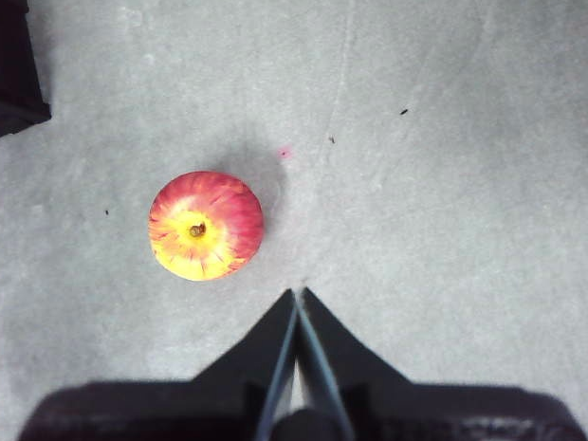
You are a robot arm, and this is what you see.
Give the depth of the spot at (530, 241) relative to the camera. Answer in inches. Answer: 10.7 inches
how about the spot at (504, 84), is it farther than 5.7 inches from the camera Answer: yes
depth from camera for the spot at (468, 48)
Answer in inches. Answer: 11.3 inches
